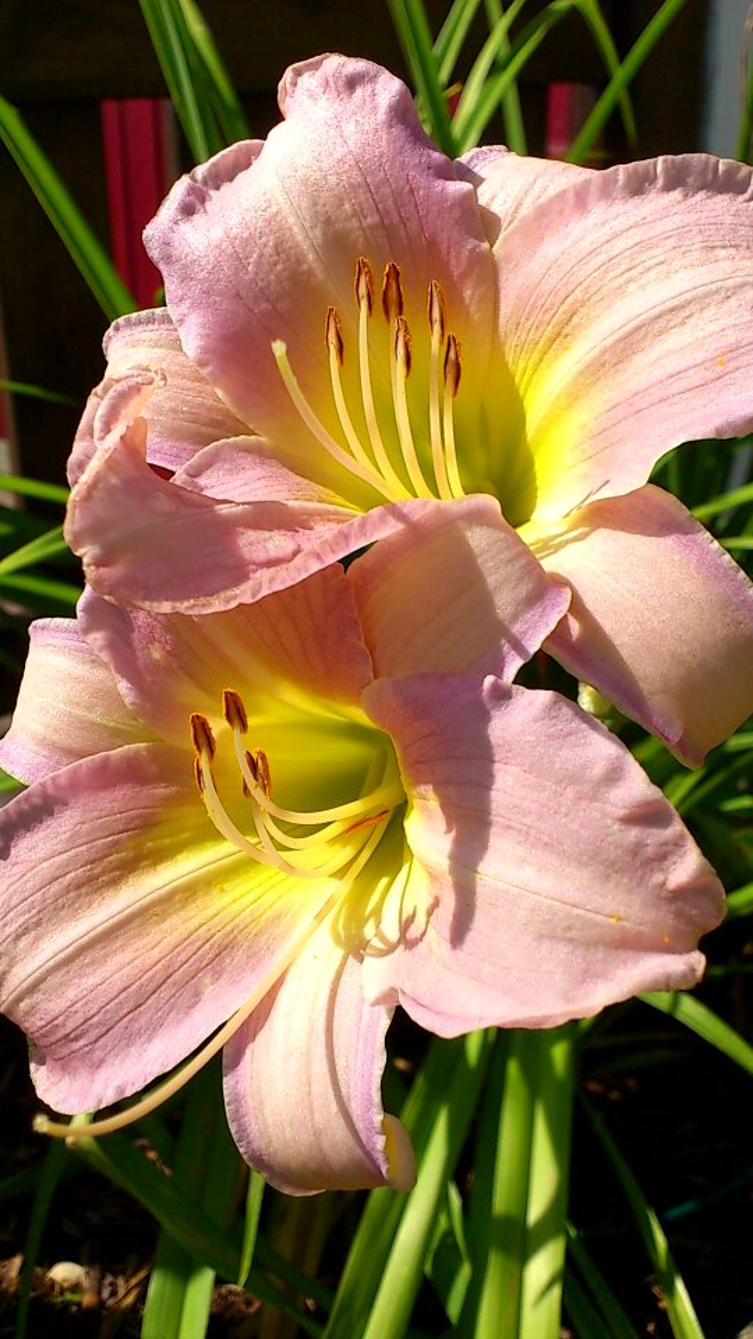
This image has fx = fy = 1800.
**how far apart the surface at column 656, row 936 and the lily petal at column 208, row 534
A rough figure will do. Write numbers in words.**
nine centimetres

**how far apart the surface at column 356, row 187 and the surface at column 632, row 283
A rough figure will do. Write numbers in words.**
five centimetres

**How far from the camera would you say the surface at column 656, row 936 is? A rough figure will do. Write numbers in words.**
twenty-six centimetres

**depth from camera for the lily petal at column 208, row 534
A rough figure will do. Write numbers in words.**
twenty-eight centimetres

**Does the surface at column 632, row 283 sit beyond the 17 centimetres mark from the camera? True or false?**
true

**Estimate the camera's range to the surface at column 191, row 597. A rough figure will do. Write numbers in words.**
twenty-seven centimetres

